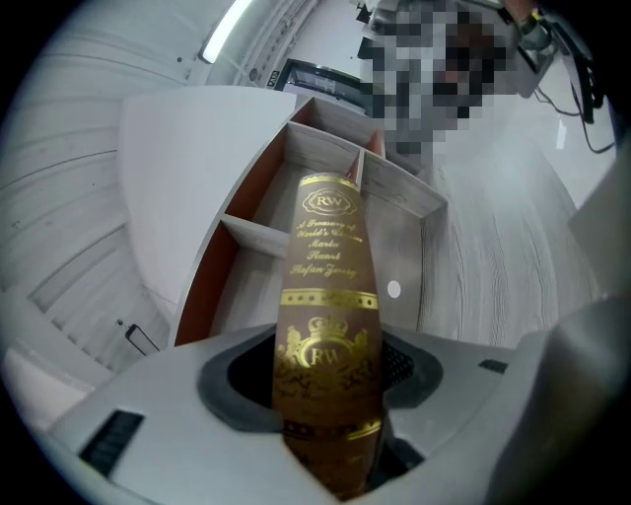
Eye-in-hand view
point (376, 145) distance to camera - 42 cm
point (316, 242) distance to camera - 9 cm
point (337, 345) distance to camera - 6 cm
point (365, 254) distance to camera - 10 cm
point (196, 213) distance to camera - 51 cm
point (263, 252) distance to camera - 32 cm
